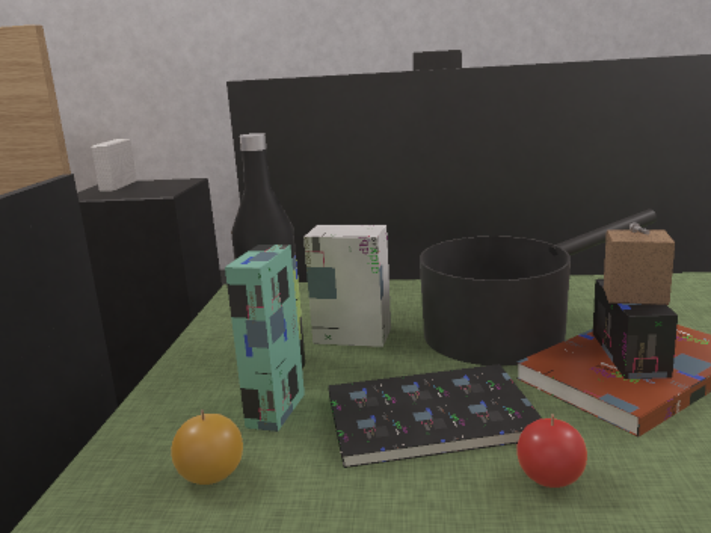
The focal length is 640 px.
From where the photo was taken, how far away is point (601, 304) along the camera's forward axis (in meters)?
0.776

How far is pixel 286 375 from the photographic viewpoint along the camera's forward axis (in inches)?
27.84

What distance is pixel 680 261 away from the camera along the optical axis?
1.274 m

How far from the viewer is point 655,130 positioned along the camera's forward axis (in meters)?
1.199

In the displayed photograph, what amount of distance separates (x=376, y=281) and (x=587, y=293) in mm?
385

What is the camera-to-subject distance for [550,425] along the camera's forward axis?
570 mm

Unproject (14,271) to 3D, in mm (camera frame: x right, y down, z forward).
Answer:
(-517, 7, 974)

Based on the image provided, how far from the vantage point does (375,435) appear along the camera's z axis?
64.9 centimetres

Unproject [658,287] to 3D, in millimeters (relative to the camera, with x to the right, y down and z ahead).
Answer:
(337, 23, 700)

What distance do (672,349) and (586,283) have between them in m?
0.379

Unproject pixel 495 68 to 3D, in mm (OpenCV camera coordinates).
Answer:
(267, -375, 1192)

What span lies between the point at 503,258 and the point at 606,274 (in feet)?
0.732

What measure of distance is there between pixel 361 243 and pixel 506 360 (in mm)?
237

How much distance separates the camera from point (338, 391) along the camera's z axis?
73.9 cm

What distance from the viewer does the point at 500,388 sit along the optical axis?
2.367 ft

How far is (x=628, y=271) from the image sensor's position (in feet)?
2.304
